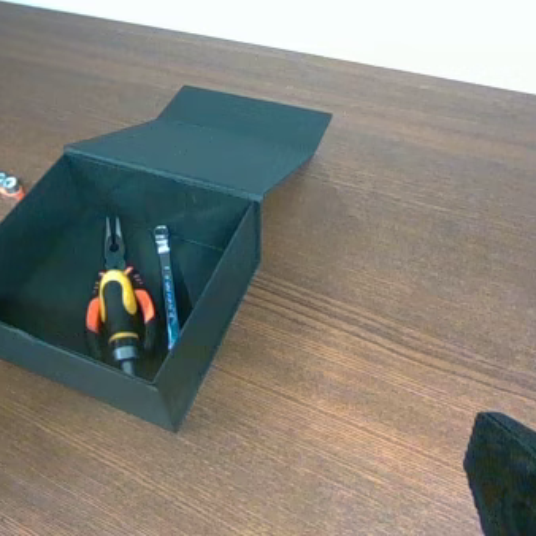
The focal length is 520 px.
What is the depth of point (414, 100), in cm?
63.6
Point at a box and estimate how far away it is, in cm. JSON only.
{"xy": [181, 172], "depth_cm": 45.9}
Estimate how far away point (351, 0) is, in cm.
65.4
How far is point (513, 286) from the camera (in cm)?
45.4
